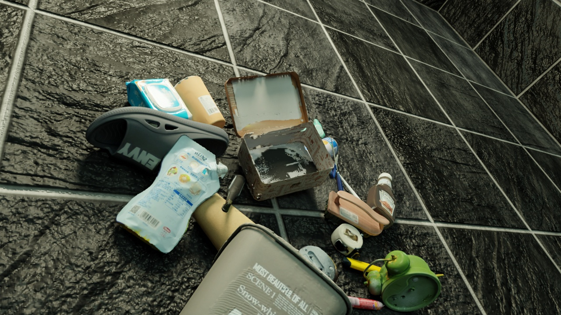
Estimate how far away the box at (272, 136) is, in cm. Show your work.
Edges: (264, 75), (294, 192)
Actual span across the line of sight ≈ 26.5 cm
Span in pixels = √((294 − 264)² + (192 − 75)²) = 121 px
Focal length ≈ 400 px
Distance = focal length × actual span / span in pixels = 400 × 26.5 / 121 = 87.6 cm
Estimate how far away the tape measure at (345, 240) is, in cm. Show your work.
Edges: (346, 223), (346, 256)
Actual span across the line of sight ≈ 7.1 cm
Span in pixels = 256 − 223 = 33 px
Distance = focal length × actual span / span in pixels = 400 × 7.1 / 33 = 86.1 cm
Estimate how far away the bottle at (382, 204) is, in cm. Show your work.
Edges: (380, 174), (387, 228)
Actual span across the line of sight ≈ 13.7 cm
Span in pixels = √((387 − 380)² + (228 − 174)²) = 54 px
Distance = focal length × actual span / span in pixels = 400 × 13.7 / 54 = 101.5 cm
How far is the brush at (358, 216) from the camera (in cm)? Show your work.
Edges: (329, 192), (389, 223)
Actual span across the line of sight ≈ 15.1 cm
Span in pixels = √((389 − 329)² + (223 − 192)²) = 68 px
Distance = focal length × actual span / span in pixels = 400 × 15.1 / 68 = 88.8 cm
